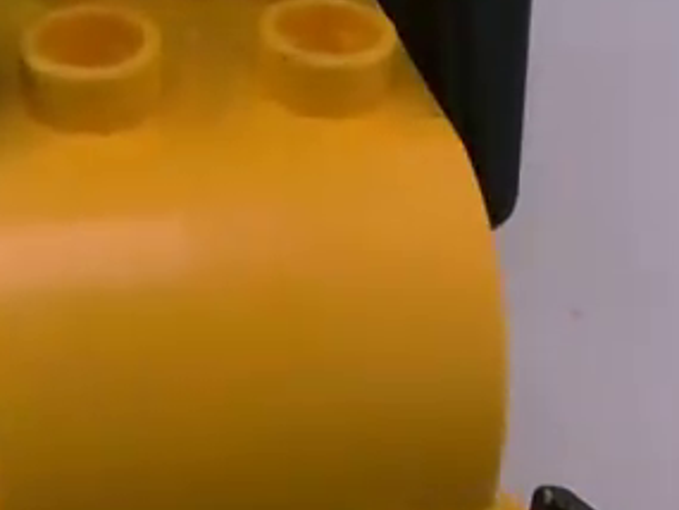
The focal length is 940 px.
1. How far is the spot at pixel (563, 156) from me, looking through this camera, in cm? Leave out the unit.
16
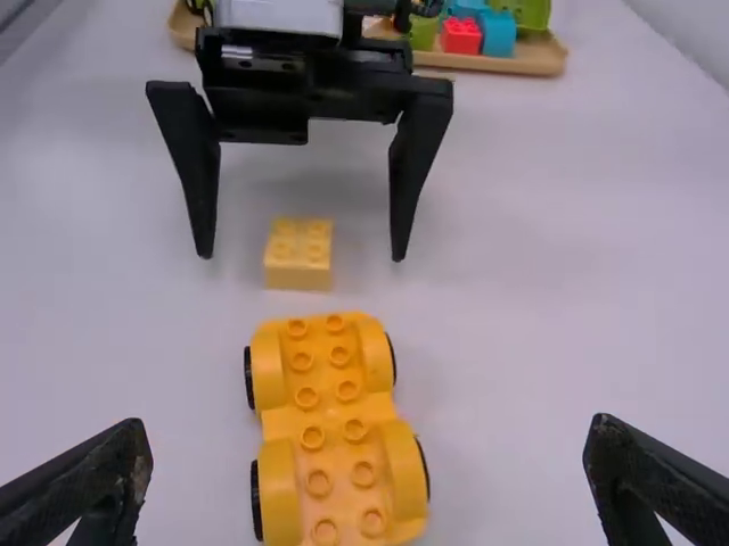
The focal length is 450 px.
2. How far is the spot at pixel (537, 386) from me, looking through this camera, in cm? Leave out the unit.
21
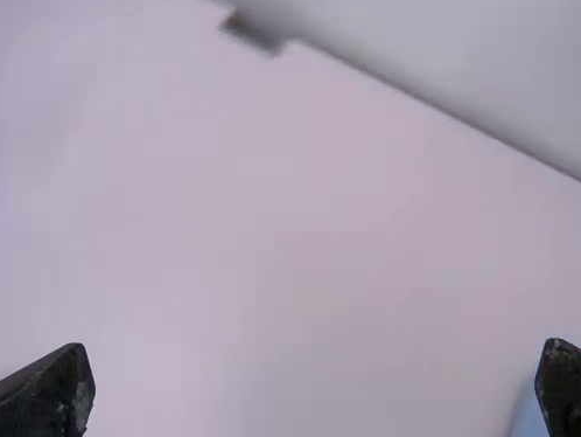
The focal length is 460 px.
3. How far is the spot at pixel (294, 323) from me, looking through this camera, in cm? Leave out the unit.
35
